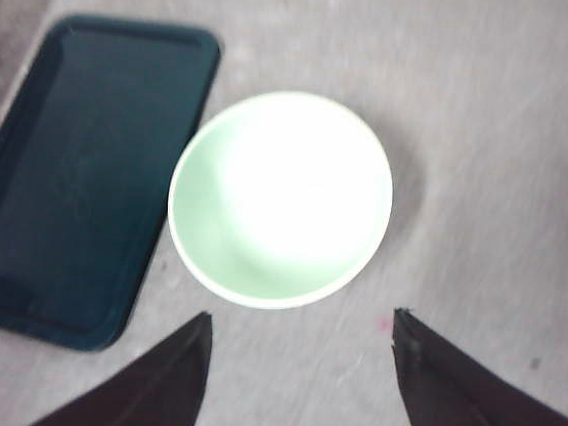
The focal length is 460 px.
Prompt: Distance of the point at <457, 158> from the lens in inches?
Response: 12.6 inches

Prompt: Distance of the point at <308, 258> from the lens in inches?
Response: 12.5 inches

Prompt: Distance of the point at <163, 423> from the lens in inches?
Response: 3.5 inches

Prompt: Distance of the point at <11, 393> from the lens in inches?
Response: 12.7 inches

Prompt: Distance of the point at <69, 95> from the lens in inches?
Response: 15.3 inches

